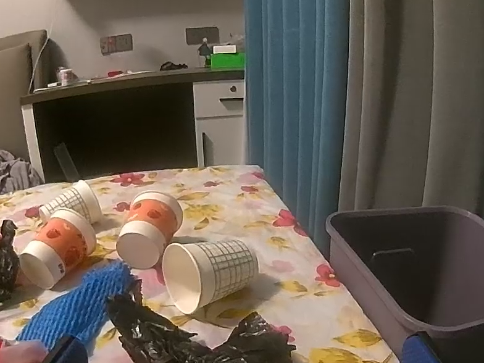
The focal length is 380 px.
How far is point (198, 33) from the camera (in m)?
1.808
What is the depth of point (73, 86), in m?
1.342
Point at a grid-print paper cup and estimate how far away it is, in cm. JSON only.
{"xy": [206, 272], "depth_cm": 33.7}
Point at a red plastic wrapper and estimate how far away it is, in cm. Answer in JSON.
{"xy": [0, 361], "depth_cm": 22.4}
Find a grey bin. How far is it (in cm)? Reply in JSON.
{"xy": [436, 272], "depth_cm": 51.8}
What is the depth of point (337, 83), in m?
0.634
